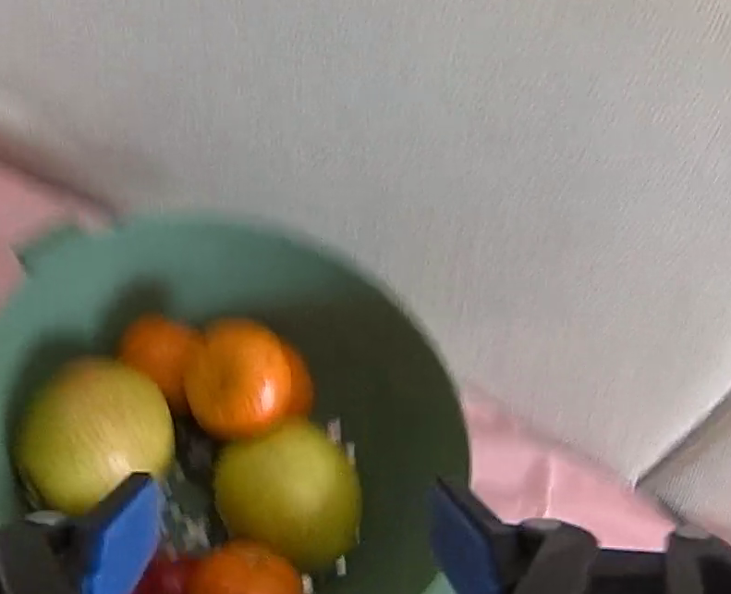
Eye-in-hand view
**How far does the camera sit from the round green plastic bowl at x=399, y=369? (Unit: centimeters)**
It's about 31.0cm away.

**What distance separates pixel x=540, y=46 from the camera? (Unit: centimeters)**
Maybe 31.8cm.

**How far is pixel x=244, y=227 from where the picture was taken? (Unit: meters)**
0.302m or so.

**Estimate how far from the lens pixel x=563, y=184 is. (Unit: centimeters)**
Around 34.2cm.

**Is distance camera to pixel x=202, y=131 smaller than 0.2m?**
No.

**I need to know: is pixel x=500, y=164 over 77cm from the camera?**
No.

